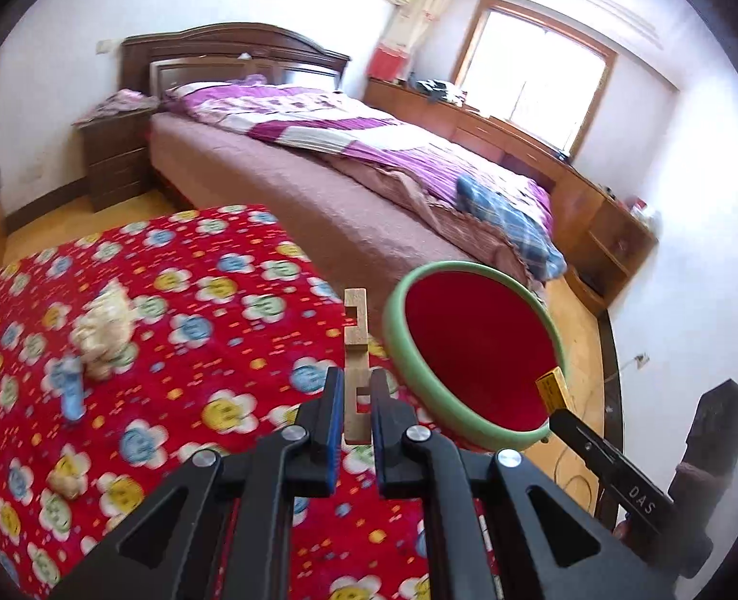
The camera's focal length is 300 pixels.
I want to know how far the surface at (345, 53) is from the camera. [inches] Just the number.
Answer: 84.0
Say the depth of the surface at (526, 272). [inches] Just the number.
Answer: 23.0
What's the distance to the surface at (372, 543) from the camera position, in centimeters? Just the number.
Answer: 14.2
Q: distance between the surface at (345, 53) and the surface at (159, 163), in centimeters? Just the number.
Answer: 218.7
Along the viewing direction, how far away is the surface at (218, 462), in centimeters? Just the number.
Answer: 6.3
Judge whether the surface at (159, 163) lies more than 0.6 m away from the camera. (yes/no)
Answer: yes
